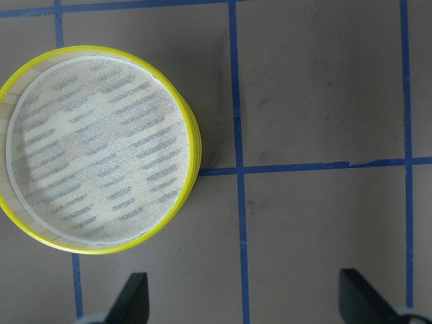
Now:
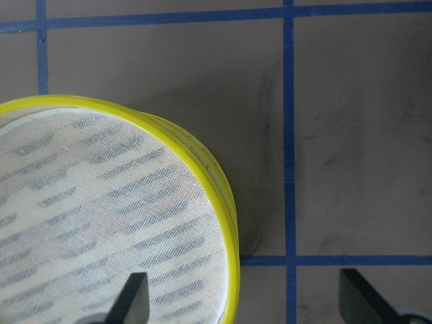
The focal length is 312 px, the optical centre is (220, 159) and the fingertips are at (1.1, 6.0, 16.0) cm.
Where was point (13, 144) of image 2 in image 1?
[52, 82]
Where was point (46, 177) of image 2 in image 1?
[74, 103]
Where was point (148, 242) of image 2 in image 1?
[141, 141]
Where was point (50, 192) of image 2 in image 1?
[77, 112]
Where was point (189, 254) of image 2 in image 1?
[167, 148]
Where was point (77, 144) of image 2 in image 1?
[93, 81]
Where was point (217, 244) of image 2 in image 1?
[184, 140]
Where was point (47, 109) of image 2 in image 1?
[74, 57]
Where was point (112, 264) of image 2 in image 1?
[119, 156]
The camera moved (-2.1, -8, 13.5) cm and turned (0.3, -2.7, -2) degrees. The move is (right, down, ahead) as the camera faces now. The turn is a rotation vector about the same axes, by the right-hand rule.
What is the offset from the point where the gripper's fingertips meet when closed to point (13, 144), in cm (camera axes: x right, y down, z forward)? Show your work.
Same point in image 1: (52, 82)
Lens distortion: small
Without the rotation = (52, 82) rotated by (-0.3, 2.7, 2) degrees = (73, 80)
Disparity in y = 80 - 144 = -64 px
Pixels from centre = 80 - 159 = -79 px
Depth = (focal length * move down - pixels from centre * move ahead) / disparity = (312 * (-8) - (-79) * 13.5) / (-64) = (-2496 - (-1066.5)) / (-64) = -1429.5 / (-64) = 22.3 cm
Right of the camera = (x - centre x) * depth / focal length = (13 - 220) * 22.3 / 312 = -14.8 cm
Down from the camera = (y - centre y) * depth / focal length = (144 - 159) * 22.3 / 312 = -1.1 cm
Offset = (right, down, depth) - fingertips = (-14.8, -1.1, 22.3) - (1.1, 6.0, 16.0) = (-15.9, -7.1, 6.3) cm
Would closing now pinch that exact spot? no
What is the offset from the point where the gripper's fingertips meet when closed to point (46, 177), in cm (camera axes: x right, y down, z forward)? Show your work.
Same point in image 1: (74, 103)
Lens distortion: small
Without the rotation = (74, 103) rotated by (-0.3, 2.7, 2) degrees = (94, 101)
Disparity in y = 101 - 177 = -76 px
Pixels from centre = 101 - 159 = -58 px
Depth = (focal length * move down - pixels from centre * move ahead) / disparity = (312 * (-8) - (-58) * 13.5) / (-76) = (-2496 - (-783)) / (-76) = -1713 / (-76) = 22.5 cm
Right of the camera = (x - centre x) * depth / focal length = (46 - 220) * 22.5 / 312 = -12.5 cm
Down from the camera = (y - centre y) * depth / focal length = (177 - 159) * 22.5 / 312 = 1.3 cm
Offset = (right, down, depth) - fingertips = (-12.5, 1.3, 22.5) - (1.1, 6.0, 16.0) = (-13.6, -4.7, 6.5) cm
Would closing now pinch that exact spot? no
